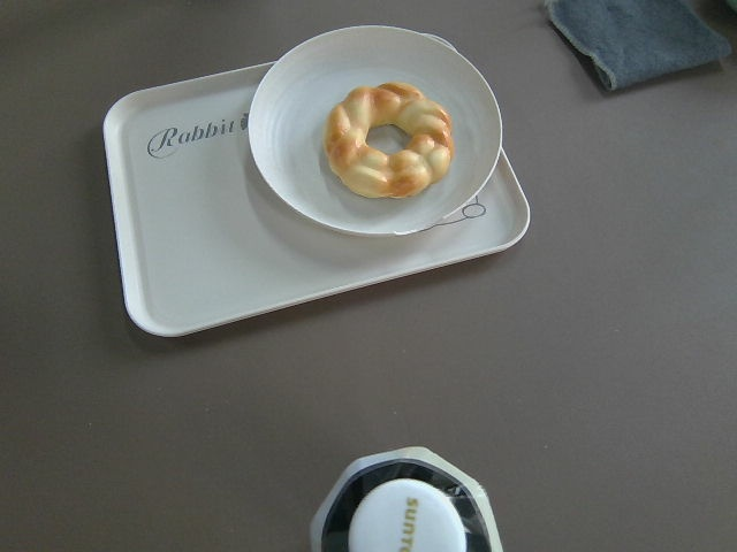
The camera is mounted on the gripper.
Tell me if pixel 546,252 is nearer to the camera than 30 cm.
No
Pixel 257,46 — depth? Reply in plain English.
Pixel 257,46 lies at roughly 48.4 cm from the camera.
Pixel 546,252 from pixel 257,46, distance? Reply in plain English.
Pixel 546,252 and pixel 257,46 are 31.2 cm apart.
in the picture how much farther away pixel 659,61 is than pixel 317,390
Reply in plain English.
Pixel 659,61 is more remote from the camera than pixel 317,390 by 10.1 cm.
